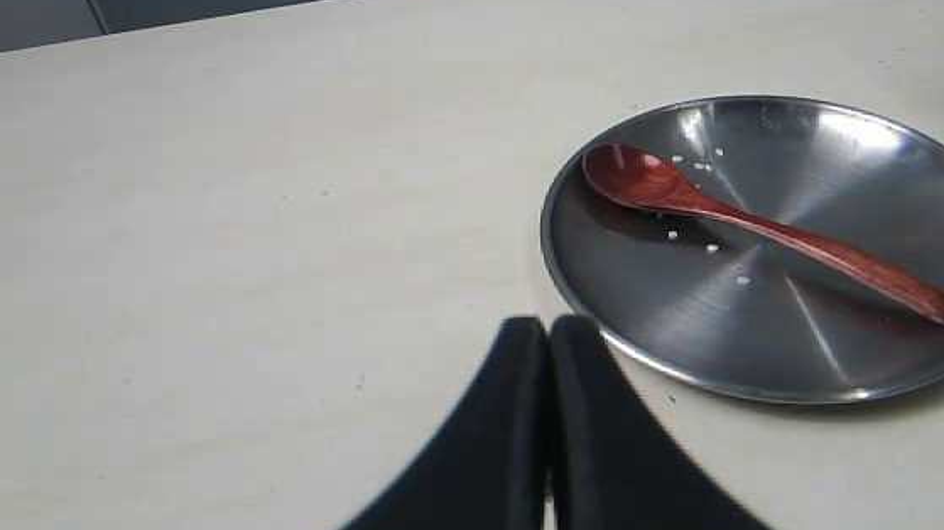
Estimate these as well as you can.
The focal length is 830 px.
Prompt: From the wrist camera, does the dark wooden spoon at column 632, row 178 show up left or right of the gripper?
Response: right

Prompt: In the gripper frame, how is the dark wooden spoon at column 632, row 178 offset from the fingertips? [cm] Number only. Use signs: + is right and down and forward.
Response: [4.5, 7.9, 27.5]

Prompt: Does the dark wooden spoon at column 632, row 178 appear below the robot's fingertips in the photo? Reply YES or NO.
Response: NO

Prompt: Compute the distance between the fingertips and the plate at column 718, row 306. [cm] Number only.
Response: 23.8

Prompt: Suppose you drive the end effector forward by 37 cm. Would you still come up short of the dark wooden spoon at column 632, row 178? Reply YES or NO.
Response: NO

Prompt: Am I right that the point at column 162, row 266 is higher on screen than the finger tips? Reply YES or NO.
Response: YES

